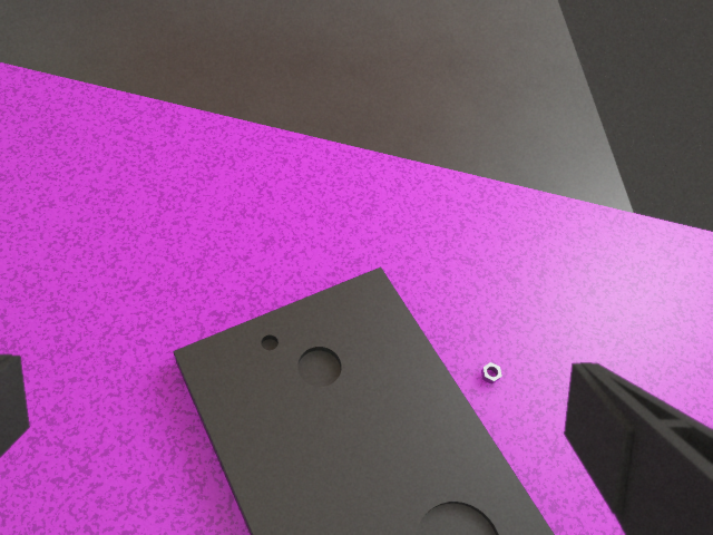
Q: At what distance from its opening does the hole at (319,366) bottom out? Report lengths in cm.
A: 0.5
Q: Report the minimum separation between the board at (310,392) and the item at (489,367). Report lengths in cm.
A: 2.1
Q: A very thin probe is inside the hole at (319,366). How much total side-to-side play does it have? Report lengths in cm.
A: 2.3
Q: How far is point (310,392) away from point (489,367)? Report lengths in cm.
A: 10.3
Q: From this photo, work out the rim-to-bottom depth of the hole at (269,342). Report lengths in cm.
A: 0.5
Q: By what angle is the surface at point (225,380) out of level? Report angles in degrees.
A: 0
